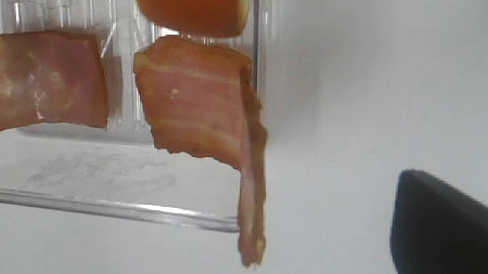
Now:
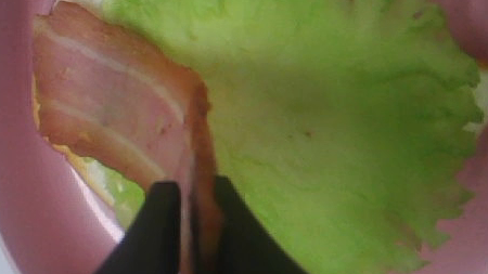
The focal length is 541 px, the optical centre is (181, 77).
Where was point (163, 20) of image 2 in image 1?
out of view
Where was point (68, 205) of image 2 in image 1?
out of view
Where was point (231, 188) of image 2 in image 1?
on the gripper
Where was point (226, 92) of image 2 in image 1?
out of view
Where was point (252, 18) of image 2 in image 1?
out of view
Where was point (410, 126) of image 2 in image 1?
out of view
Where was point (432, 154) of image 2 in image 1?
out of view
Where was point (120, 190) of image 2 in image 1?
out of view
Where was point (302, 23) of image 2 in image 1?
out of view
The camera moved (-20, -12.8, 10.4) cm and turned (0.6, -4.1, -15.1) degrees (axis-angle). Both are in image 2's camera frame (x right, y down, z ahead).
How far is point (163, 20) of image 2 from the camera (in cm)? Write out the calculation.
Match in image 1: out of view, so can't triangulate
Estimated depth ≈ 16.6 cm
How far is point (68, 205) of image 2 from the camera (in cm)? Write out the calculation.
Match in image 1: out of view, so can't triangulate
Estimated depth ≈ 20.3 cm
